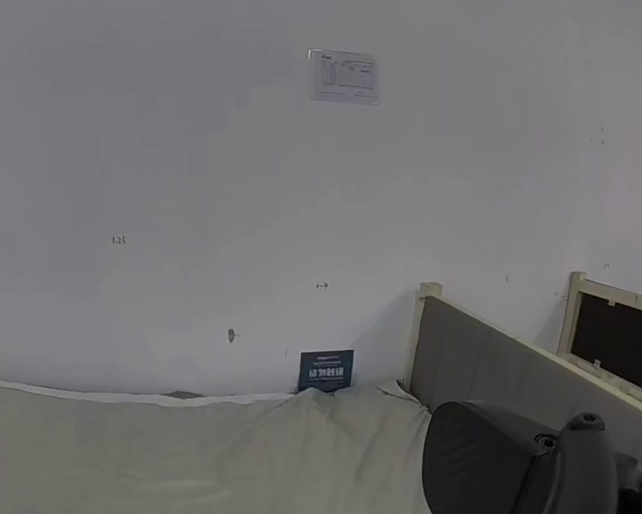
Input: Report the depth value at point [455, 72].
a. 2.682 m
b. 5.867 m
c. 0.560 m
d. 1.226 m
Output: d. 1.226 m
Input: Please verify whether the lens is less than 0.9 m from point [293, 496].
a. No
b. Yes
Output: b. Yes
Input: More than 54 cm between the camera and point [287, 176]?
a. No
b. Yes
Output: b. Yes
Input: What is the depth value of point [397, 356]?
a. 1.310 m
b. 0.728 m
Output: a. 1.310 m
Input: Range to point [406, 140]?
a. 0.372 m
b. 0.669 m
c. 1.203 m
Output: c. 1.203 m
